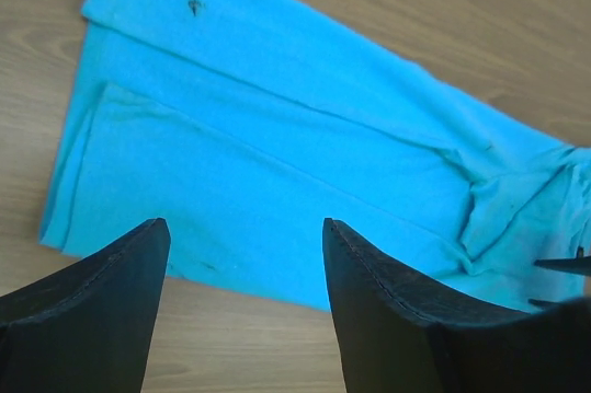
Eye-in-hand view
What side-to-side motion aligns the claw with the cloth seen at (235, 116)? (Unit: metres) Use a full sentence. The side-to-side move that centers the gripper on the cloth is 0.014 metres left.
Along the line the hand is pointing, how far ahead of the fingertips does the cloth lie? (Unit: metres) Use a full sentence. Only counting the approach direction, the cloth is forward of the fingertip plane by 0.162 metres.
